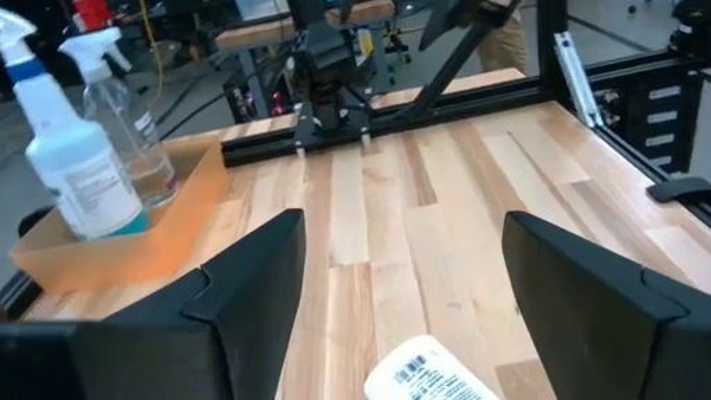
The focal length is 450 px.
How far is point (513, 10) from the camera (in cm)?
35.7
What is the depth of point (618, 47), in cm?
316.8
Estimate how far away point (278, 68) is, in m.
2.166
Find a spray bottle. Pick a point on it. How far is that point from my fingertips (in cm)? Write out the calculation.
Where the fingertips would meet: pixel (411, 233), depth: about 11.0 cm
Spray bottle: pixel (114, 106), depth: about 61.1 cm
Ahead = object depth - fingertip depth = 61.1 - 11.0 = 50.1 cm
Right of the fingertips: about -35.9 cm
Down from the fingertips: about -8.5 cm
Straight-line distance = sqrt(ahead^2 + right^2 + down^2) = sqrt(50.1^2 + (-35.9)^2 + (-8.5)^2) = 62.2 cm
